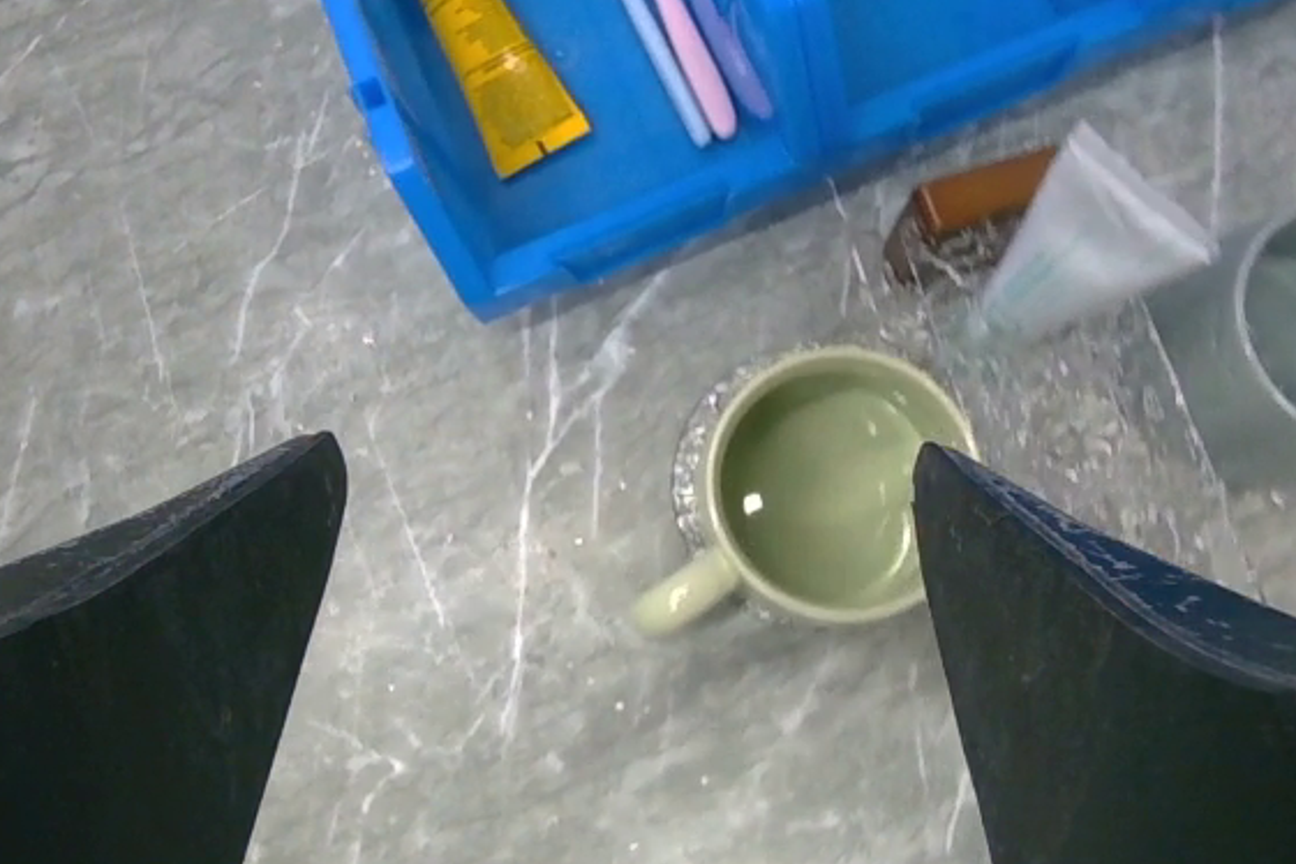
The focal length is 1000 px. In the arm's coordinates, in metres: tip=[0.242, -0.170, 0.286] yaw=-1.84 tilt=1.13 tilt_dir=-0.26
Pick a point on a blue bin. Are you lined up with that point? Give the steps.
Blue bin: pixel (659, 211)
Going straight down, the gripper lands at: (663, 546)
Gap right in the image ≈ -0.002 m
Gap up in the image ≈ 0.126 m
Image right, in the arm's axes = (cos(yaw), sin(yaw)) = (cos(-1.84), sin(-1.84)) = (-0.266, -0.964)
Image up, in the arm's axes = (-sin(yaw), cos(yaw)) = (0.964, -0.266)
Move = gap right × image right + gap up × image up = -0.002 × (-0.266, -0.964) + 0.126 × (0.964, -0.266) = (0.122, -0.032) m
New position = tip + move = (0.242, -0.170) + (0.122, -0.032) = (0.364, -0.202) m
Length of the move = √(0.122² + (-0.032)²) = 0.126 m
Lined up (within 0.02 m)? 0.126 ≥ 0.02, so no
